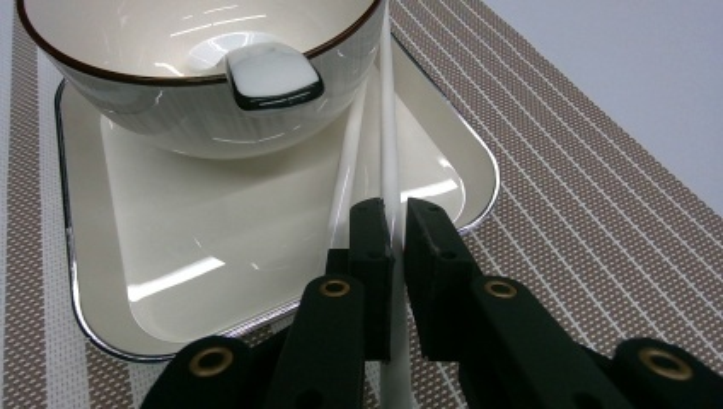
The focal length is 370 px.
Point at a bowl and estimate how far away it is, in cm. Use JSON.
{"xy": [173, 94], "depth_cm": 9.4}
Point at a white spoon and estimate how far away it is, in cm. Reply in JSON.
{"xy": [265, 77], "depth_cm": 7.3}
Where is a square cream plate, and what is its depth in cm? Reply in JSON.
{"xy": [212, 282], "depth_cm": 13.3}
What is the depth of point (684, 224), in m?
0.154
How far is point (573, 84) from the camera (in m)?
0.197
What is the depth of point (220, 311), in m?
0.127
